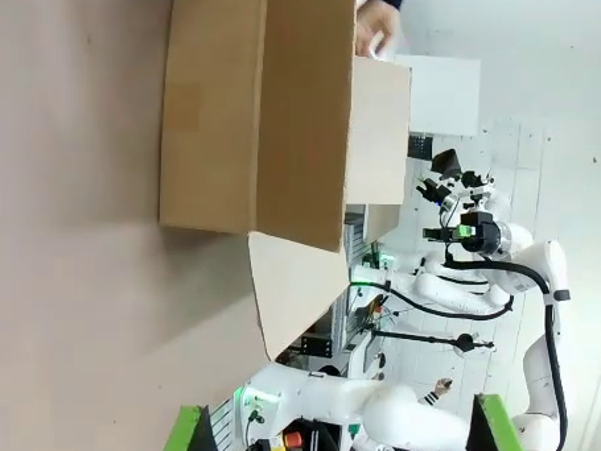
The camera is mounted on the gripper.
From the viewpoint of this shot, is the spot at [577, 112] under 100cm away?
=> no
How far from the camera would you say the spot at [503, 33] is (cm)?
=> roughly 283.7cm
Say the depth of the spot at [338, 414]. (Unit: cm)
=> roughly 100.2cm
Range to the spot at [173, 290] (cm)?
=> roughly 50.6cm
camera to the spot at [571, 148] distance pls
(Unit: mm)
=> roughly 2989mm
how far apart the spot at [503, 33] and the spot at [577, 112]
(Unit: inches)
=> roughly 30.5in
